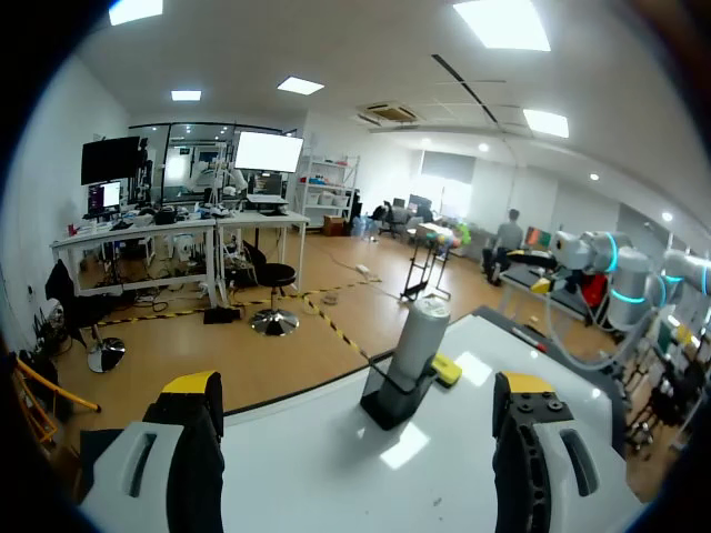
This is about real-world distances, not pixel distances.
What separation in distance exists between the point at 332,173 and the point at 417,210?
2.038 metres

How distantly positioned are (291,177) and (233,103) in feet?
7.069

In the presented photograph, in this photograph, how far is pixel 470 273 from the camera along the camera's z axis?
4.135 meters

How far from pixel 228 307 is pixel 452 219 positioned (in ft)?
14.436

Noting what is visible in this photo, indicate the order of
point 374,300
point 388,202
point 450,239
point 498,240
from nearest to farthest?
1. point 450,239
2. point 374,300
3. point 498,240
4. point 388,202

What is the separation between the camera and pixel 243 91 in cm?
270.4

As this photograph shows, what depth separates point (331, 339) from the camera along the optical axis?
172.5 centimetres

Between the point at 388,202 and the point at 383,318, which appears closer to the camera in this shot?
the point at 383,318

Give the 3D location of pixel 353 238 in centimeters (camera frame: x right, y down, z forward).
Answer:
(-14.9, -74.8, 476.5)

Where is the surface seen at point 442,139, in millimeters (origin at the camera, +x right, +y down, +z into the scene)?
(1713, -2851, 4140)

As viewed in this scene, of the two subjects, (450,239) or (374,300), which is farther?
(374,300)

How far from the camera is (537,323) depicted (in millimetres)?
2327

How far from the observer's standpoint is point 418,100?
271.7 centimetres

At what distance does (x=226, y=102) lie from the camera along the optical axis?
10.126 ft

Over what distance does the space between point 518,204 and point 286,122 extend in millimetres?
5412

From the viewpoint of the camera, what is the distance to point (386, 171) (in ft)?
17.834

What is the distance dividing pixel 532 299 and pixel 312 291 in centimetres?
345.9

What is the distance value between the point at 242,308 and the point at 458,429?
6.359 feet

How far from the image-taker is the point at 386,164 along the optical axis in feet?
17.628

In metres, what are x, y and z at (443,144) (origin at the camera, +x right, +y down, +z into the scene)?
(1.801, -2.837, 4.342)

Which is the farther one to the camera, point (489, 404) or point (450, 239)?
point (450, 239)

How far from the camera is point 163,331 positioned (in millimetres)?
1263

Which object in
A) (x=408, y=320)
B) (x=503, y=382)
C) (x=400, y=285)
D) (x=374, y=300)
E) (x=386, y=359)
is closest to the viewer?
(x=503, y=382)
